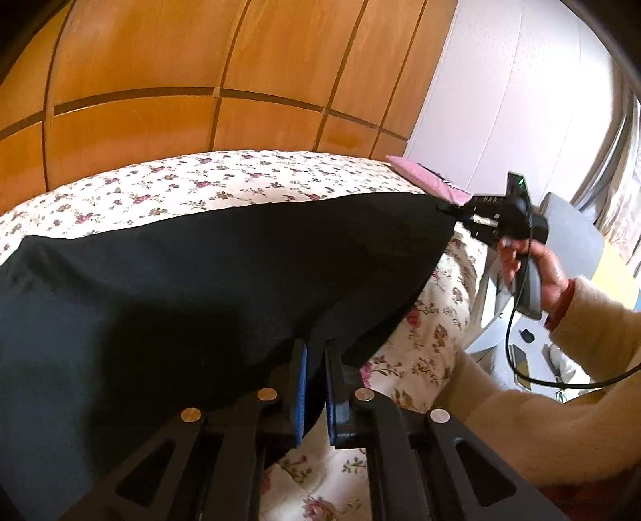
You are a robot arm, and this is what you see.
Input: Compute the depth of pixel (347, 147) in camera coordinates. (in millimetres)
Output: 850 mm
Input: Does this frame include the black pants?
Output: yes
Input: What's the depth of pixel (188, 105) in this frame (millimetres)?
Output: 378 mm
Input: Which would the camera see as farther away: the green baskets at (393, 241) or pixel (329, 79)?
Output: The camera can't see the green baskets from here.
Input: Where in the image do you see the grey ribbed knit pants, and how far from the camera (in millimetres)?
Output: I'd need a view that shows the grey ribbed knit pants, and this one doesn't.
